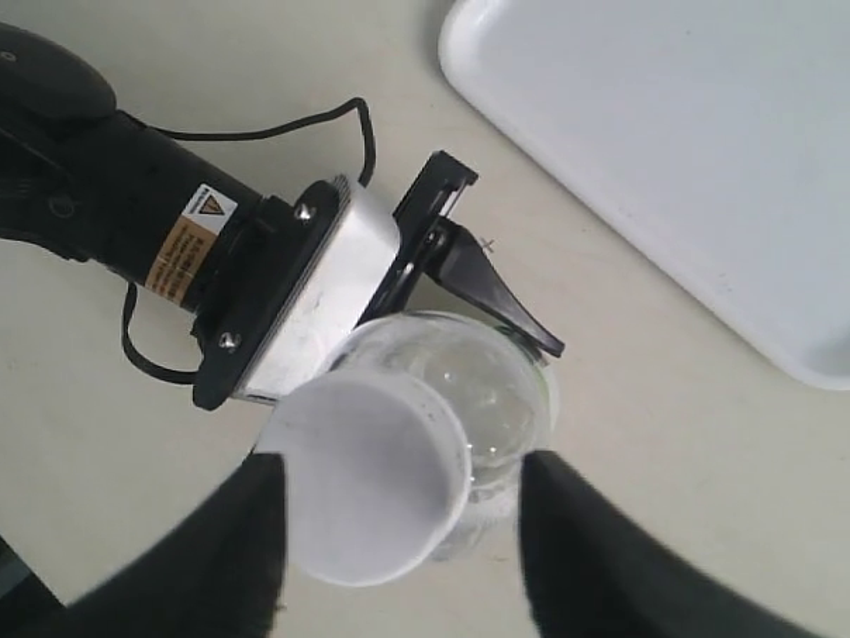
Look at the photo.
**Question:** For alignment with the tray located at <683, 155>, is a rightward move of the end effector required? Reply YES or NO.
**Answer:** YES

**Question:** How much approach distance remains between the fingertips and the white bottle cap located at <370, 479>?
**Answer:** Around 0.5 centimeters to go.

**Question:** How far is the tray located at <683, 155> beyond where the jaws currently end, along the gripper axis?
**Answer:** That'd be 23.6 centimeters.

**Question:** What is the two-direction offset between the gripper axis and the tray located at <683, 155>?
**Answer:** The sideways and vertical offset from the gripper's axis to the tray located at <683, 155> is 13.7 centimeters to the right and 2.7 centimeters up.

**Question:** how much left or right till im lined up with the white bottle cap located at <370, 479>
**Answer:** Roughly 0.6 centimeters to the left for the white bottle cap located at <370, 479>.

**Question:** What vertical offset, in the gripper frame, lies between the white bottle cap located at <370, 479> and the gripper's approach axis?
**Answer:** Looks like 0.2 centimeters up.

